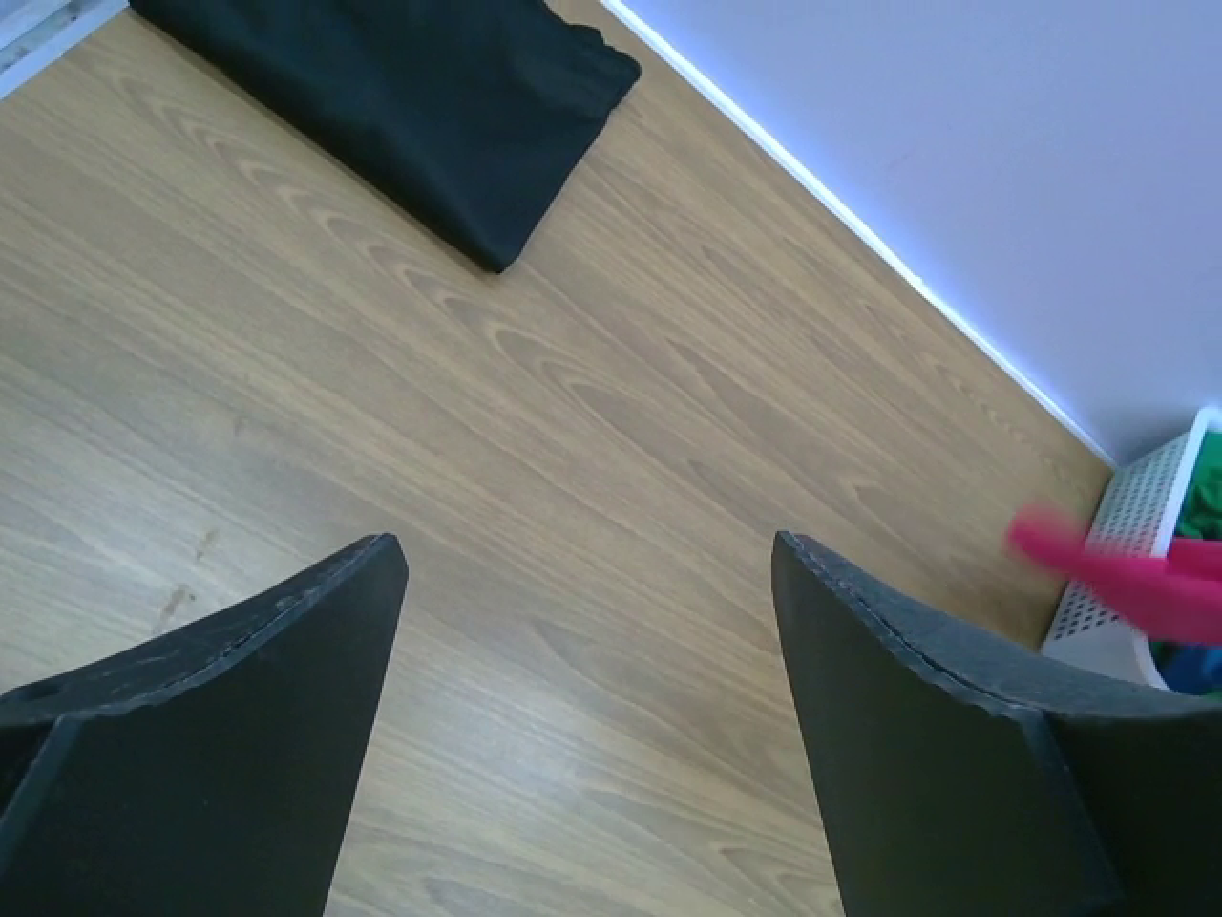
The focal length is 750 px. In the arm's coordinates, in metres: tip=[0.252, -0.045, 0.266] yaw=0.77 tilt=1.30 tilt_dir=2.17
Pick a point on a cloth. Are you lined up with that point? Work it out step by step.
Cloth: pixel (464, 106)
Spot straight below the gripper: (330, 670)
Error right in the picture ≈ 0.028 m
Error up in the picture ≈ 0.329 m
Picture right, in the arm's axes = (cos(yaw), sin(yaw)) = (cos(0.77), sin(0.77)) = (0.718, 0.696)
Picture up, in the arm's axes = (-sin(yaw), cos(yaw)) = (-0.696, 0.718)
Move = error right × picture right + error up × picture up = 0.028 × (0.718, 0.696) + 0.329 × (-0.696, 0.718) = (-0.209, 0.256) m
Target = tip + move = (0.252, -0.045) + (-0.209, 0.256) = (0.043, 0.211) m
Distance to move = √((-0.209)² + 0.256²) = 0.330 m
Lined up (within 0.02 m)? 0.330 ≥ 0.02, so no
